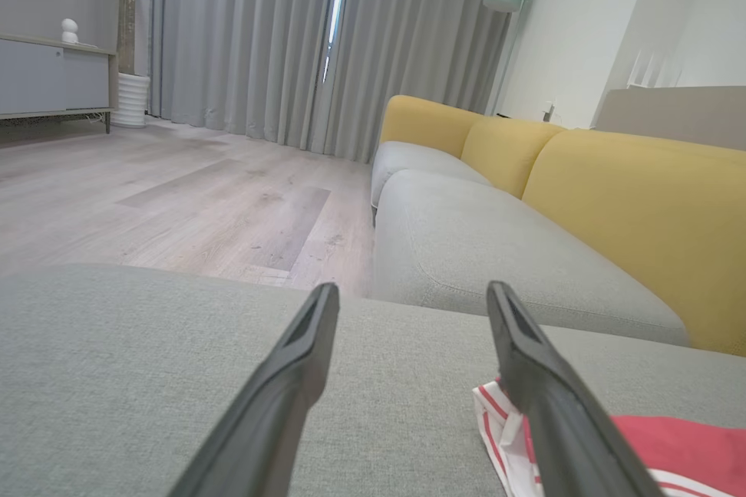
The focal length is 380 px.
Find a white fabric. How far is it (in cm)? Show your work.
Location: (244, 18)
Edges: (154, 35), (319, 60)
Size in pixels = sqrt((319 - 154)^2 + (60 - 35)^2) = 167 px
Real size: about 137.9 cm
Depth = focal length * real size / size in pixels = 380 * 137.9 / 167 = 313.8 cm
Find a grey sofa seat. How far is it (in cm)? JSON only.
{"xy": [462, 237], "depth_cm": 76.6}
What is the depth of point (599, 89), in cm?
175.6
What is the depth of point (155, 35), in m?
3.040
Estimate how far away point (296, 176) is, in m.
2.447
